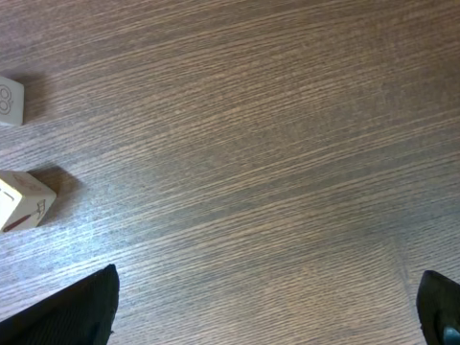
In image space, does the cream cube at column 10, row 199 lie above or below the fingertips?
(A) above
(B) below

(A)

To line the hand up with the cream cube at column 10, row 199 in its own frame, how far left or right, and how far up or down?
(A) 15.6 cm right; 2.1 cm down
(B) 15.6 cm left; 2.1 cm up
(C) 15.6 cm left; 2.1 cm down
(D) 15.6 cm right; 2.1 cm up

(C)

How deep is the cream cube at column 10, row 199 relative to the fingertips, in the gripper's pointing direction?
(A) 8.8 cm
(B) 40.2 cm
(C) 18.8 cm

(A)

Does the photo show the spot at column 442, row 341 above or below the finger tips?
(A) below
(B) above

(A)

